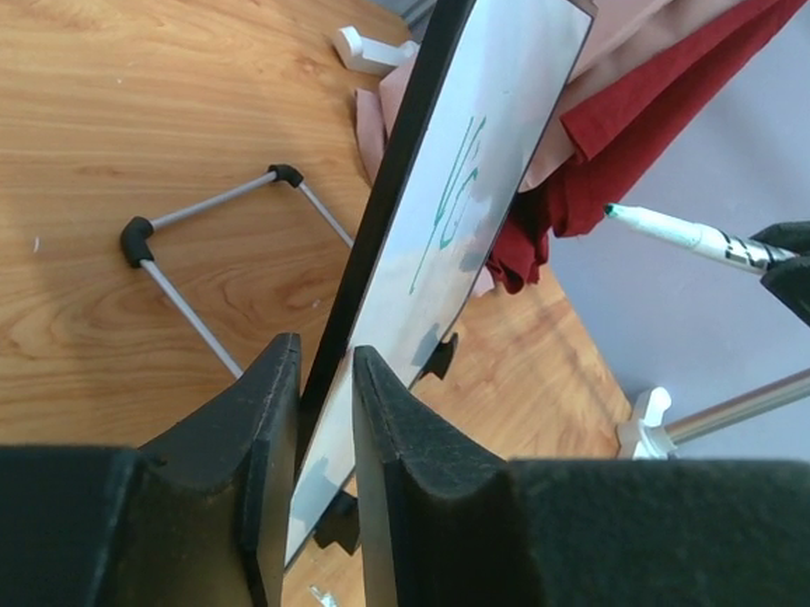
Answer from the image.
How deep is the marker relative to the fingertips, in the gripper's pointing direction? 4.7 cm
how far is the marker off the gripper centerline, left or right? 13.0 cm to the right
